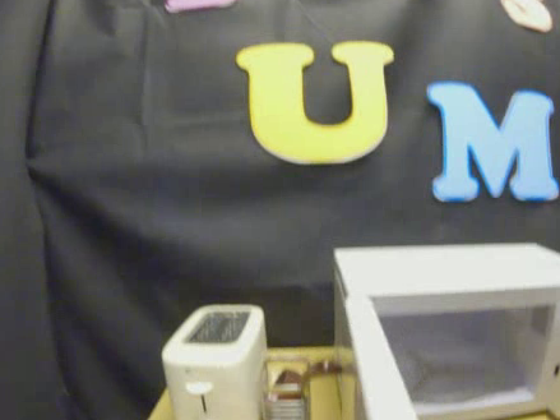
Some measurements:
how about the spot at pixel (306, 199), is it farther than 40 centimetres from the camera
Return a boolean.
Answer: True
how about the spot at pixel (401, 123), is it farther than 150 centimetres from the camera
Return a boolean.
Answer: False
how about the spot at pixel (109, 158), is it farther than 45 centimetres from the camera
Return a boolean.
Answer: True
